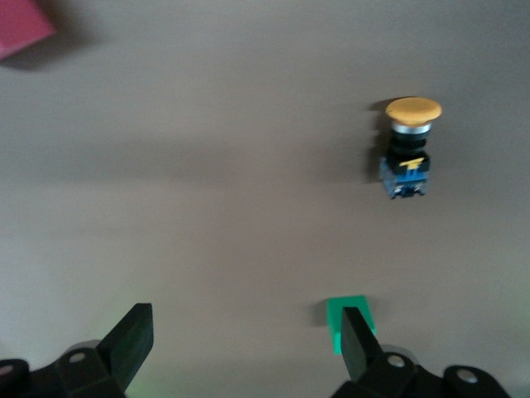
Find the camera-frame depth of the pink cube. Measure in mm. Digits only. 190
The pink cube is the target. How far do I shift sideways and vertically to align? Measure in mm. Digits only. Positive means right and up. -134, 165
